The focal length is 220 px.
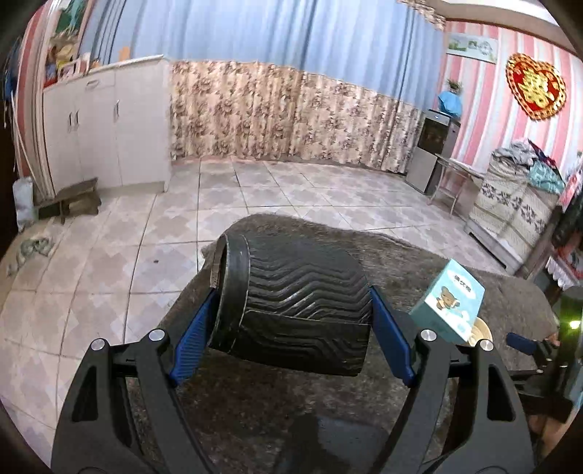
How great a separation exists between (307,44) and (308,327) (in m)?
2.28

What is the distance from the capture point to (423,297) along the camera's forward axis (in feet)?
0.66

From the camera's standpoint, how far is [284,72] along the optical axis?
1.63 metres

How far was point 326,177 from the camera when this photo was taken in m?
2.06

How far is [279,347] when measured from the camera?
0.08 metres

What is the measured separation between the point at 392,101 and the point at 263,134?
1519 millimetres

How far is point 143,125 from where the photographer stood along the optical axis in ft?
3.42

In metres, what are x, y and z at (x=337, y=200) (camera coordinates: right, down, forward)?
(0.348, -0.240, 1.677)

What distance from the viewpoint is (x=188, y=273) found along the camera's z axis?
2.800ft

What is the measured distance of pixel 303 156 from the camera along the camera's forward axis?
2.28 m

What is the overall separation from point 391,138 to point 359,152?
1.544ft

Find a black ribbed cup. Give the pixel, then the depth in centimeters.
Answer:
[295, 306], 8.8 centimeters

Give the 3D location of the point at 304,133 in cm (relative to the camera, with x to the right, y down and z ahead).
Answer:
(12.8, -99.1, 212.2)

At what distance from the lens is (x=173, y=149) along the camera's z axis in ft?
5.61

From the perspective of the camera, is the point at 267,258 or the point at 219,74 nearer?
the point at 267,258

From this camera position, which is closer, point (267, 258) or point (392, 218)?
point (267, 258)

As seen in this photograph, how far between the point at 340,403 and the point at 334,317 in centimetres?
11.7

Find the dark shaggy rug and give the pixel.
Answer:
(419,266)

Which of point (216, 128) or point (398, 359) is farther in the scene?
point (216, 128)
